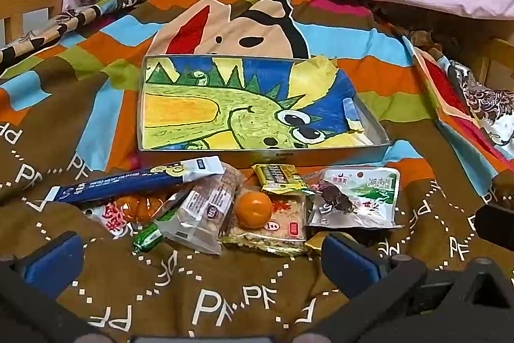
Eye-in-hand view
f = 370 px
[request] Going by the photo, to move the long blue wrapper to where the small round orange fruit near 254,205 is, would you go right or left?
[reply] right
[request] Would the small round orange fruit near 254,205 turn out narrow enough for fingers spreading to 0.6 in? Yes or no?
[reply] no
